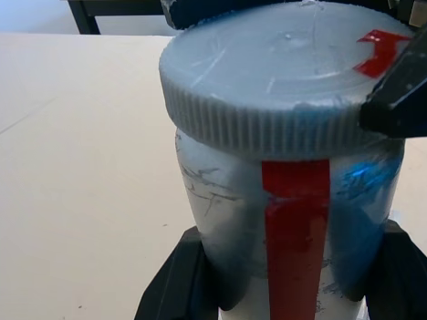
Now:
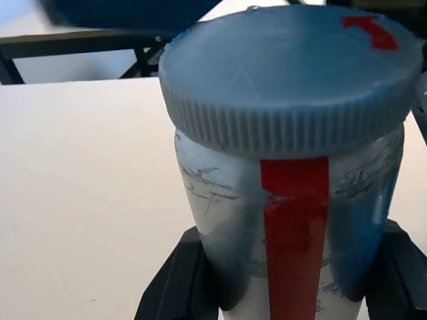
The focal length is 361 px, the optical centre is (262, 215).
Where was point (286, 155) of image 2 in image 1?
on the gripper
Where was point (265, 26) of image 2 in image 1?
moved
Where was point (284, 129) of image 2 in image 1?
on the gripper
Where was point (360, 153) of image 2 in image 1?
on the gripper
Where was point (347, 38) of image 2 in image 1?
on the gripper
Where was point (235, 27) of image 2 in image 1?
moved
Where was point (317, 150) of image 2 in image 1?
on the gripper
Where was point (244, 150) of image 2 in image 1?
on the gripper
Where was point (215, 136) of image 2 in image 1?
on the gripper
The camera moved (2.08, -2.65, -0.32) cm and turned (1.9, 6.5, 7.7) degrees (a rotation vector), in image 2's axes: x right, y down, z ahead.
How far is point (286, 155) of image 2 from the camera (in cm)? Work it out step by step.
Match in image 1: it moves with the camera, so can't triangulate
Depth ~ 6.3 cm
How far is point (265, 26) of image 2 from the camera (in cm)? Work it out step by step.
Match in image 1: it moved, so can't triangulate
Depth ~ 7.5 cm
